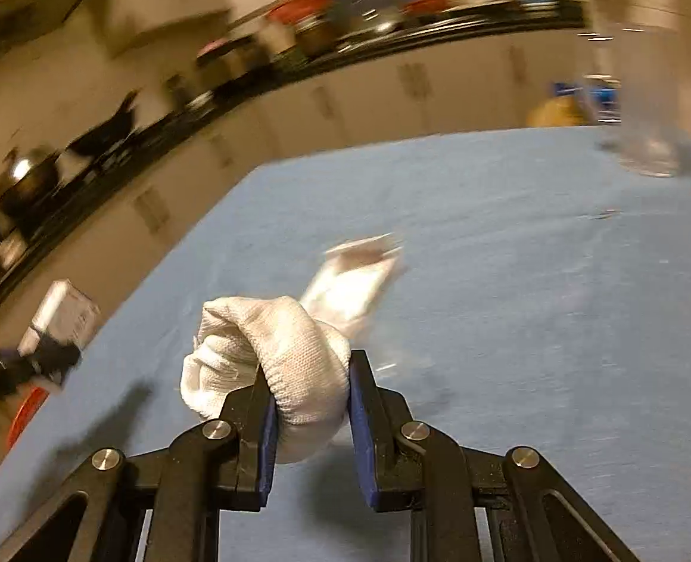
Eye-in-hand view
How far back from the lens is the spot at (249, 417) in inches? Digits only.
3.3
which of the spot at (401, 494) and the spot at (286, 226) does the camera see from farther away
spot at (286, 226)
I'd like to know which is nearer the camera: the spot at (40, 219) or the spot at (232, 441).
spot at (232, 441)
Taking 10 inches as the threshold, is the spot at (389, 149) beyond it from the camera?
yes
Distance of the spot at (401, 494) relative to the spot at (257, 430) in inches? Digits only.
1.4
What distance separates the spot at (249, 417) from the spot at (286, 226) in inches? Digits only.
13.1
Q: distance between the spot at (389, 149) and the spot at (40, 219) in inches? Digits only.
42.9
